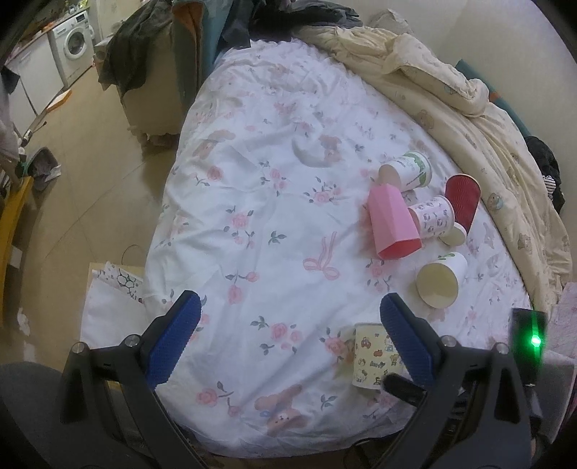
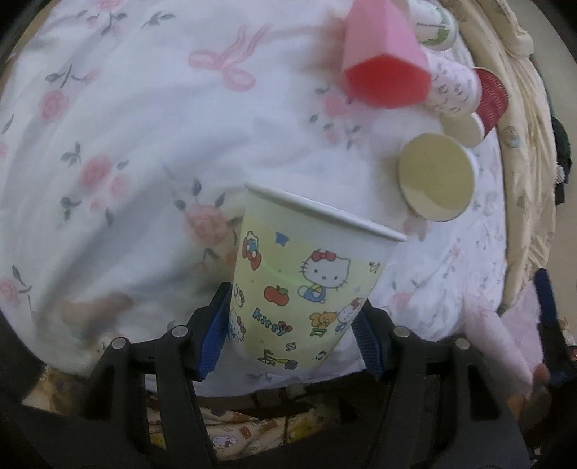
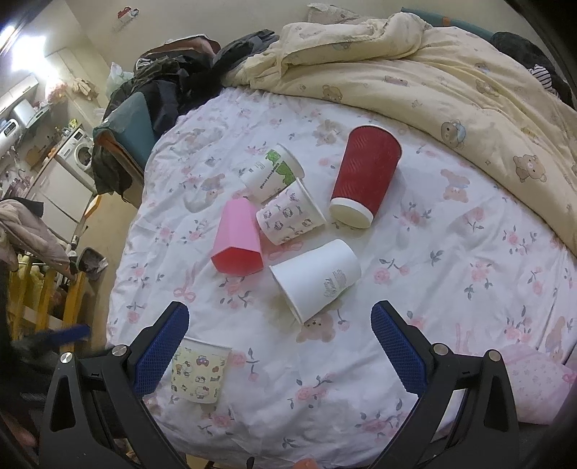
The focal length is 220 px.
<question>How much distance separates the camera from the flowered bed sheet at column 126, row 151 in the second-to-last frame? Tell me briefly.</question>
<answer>Roughly 8.4 cm from the viewpoint.</answer>
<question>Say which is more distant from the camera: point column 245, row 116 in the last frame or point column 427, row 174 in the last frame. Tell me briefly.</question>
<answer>Point column 245, row 116 in the last frame is further.</answer>
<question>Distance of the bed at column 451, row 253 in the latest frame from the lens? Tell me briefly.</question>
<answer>Roughly 21.1 cm from the viewpoint.</answer>
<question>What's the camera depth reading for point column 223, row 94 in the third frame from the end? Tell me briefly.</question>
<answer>Roughly 34.6 cm from the viewpoint.</answer>
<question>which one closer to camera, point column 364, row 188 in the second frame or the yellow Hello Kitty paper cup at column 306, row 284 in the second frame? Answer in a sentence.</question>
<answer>The yellow Hello Kitty paper cup at column 306, row 284 in the second frame is closest.</answer>
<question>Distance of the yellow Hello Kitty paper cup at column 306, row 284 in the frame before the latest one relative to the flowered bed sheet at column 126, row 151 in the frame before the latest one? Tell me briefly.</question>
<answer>About 10.5 cm.</answer>
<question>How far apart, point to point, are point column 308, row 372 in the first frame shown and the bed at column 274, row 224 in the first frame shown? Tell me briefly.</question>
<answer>~17.8 cm</answer>
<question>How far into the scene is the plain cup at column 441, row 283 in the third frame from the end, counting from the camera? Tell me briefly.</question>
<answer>Maybe 24.8 cm.</answer>
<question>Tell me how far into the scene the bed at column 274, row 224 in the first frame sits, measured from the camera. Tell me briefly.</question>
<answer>Approximately 27.3 cm.</answer>
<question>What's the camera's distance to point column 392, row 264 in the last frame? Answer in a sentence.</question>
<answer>Point column 392, row 264 in the last frame sits about 24.0 cm away.</answer>
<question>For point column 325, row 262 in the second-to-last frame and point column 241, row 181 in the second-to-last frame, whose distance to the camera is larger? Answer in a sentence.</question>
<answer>Point column 241, row 181 in the second-to-last frame, it's more distant.</answer>
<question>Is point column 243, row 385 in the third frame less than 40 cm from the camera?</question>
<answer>yes</answer>
